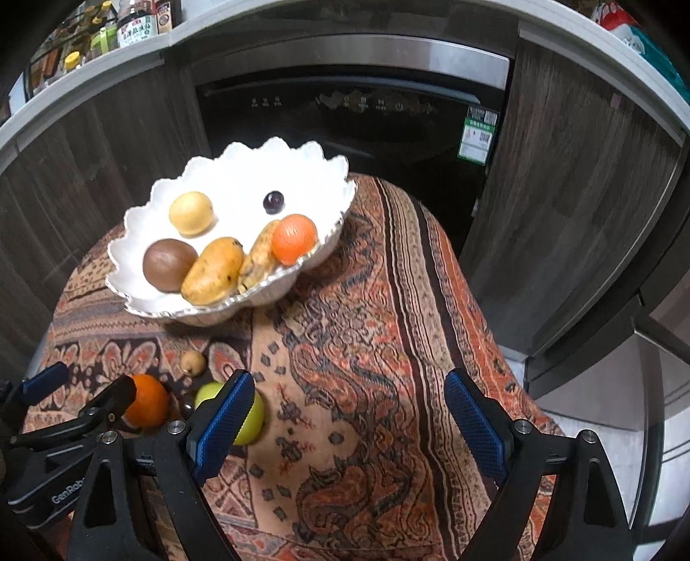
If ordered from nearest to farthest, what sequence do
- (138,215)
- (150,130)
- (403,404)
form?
(403,404) → (138,215) → (150,130)

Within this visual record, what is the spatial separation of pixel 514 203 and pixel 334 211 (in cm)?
30.4

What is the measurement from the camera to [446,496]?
5.25 inches

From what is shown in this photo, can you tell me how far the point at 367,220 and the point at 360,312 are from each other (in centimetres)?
12.9

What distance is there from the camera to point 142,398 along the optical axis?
0.486ft

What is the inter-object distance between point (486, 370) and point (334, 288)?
15.4cm

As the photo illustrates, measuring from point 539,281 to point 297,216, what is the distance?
47.3cm

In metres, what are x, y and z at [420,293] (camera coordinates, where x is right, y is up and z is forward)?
(0.067, 0.003, 0.241)

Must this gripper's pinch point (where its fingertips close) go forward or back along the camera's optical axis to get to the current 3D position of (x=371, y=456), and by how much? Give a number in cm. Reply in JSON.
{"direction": "forward", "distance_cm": 2.8}

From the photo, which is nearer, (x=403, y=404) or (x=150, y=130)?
(x=403, y=404)

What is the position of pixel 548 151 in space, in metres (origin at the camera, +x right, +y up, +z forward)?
(0.285, 0.206, 0.254)

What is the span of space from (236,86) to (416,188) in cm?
40.2

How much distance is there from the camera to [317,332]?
22.0 centimetres

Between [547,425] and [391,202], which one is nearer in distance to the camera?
[547,425]

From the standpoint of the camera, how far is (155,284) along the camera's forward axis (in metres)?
0.217

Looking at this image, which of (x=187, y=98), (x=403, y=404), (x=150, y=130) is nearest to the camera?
(x=403, y=404)

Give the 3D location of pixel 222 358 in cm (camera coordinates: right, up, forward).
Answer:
(-10.8, -5.3, 20.6)

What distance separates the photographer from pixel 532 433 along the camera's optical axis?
60 mm

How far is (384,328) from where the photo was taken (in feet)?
0.720

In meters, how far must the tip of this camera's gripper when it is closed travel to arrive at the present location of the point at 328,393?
0.068

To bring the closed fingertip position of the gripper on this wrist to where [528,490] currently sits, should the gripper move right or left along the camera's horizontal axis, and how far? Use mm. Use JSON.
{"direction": "right", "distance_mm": 44}

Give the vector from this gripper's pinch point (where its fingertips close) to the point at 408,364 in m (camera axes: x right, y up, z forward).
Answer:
(0.045, -0.015, 0.068)

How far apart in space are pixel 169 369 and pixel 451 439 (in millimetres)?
243

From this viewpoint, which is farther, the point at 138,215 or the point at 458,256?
the point at 458,256

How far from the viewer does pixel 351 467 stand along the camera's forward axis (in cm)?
15.3

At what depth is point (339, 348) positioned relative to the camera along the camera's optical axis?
0.210 meters

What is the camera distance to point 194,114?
1.410ft
